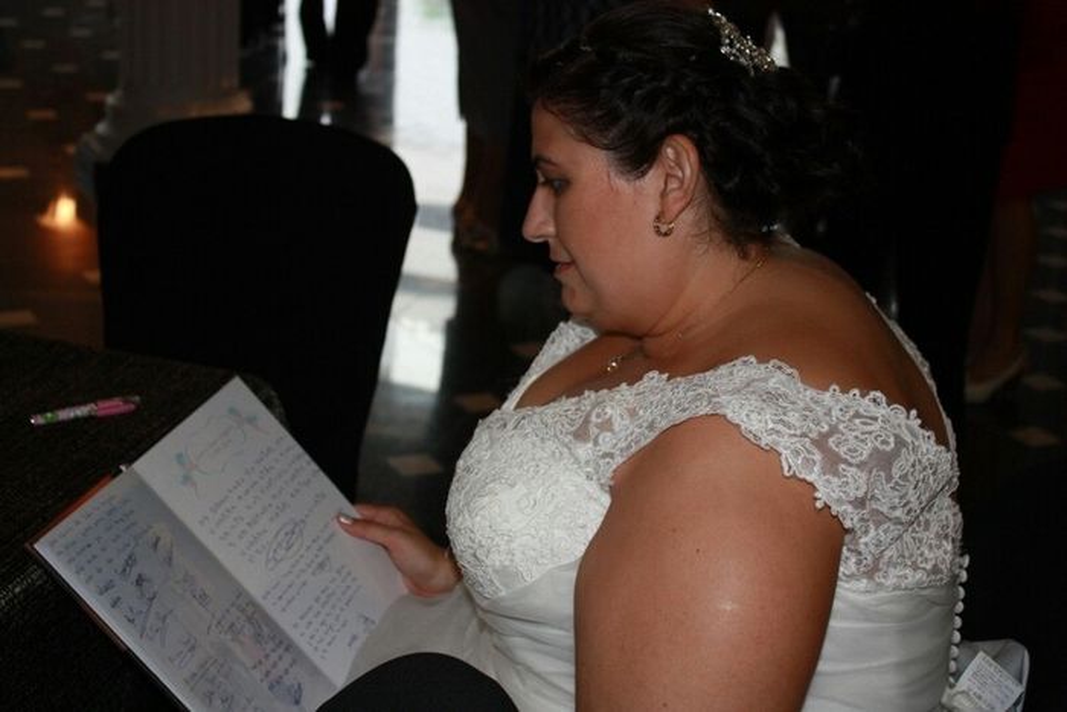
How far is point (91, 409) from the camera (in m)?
2.110
